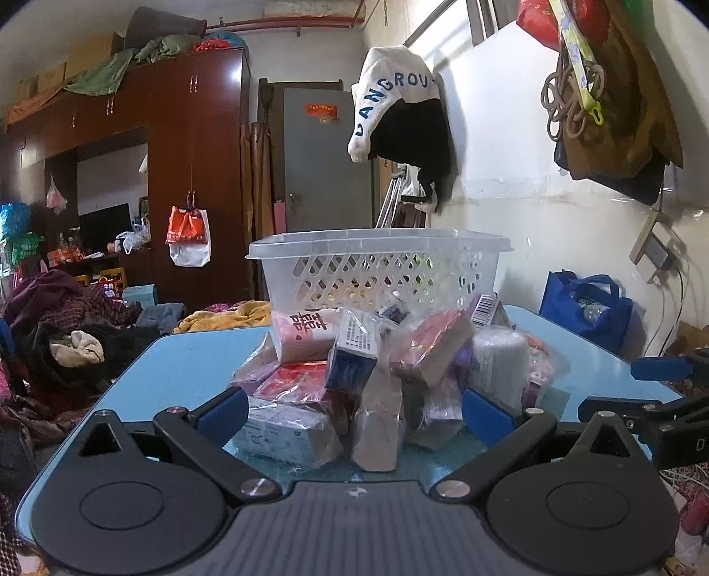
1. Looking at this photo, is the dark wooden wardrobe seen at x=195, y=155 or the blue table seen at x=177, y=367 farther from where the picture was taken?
The dark wooden wardrobe
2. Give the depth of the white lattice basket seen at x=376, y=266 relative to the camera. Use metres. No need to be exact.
Approximately 0.3 m
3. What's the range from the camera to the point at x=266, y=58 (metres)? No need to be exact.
Approximately 2.3 m
